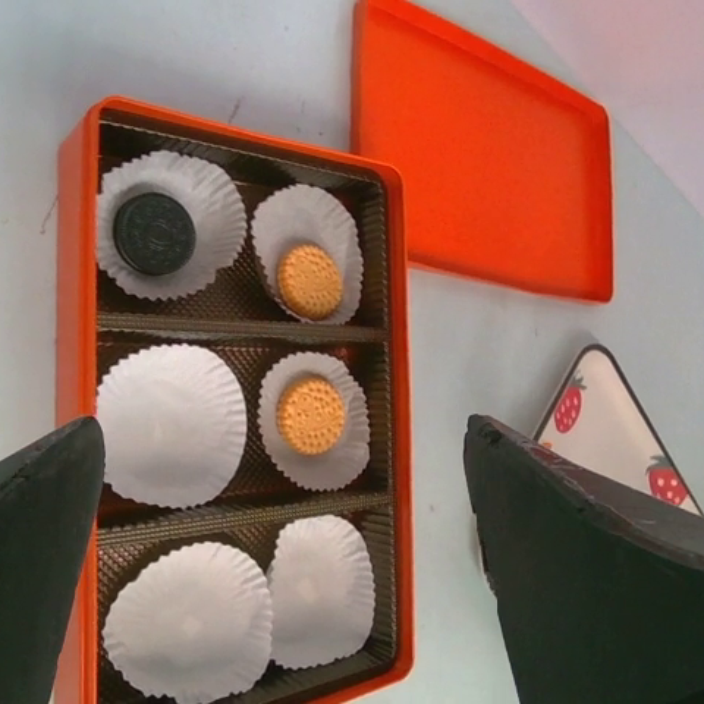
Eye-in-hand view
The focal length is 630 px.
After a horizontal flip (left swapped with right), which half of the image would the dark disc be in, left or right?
Right
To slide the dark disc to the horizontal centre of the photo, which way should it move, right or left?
Right
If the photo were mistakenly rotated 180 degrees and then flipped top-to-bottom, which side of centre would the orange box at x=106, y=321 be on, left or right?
Right
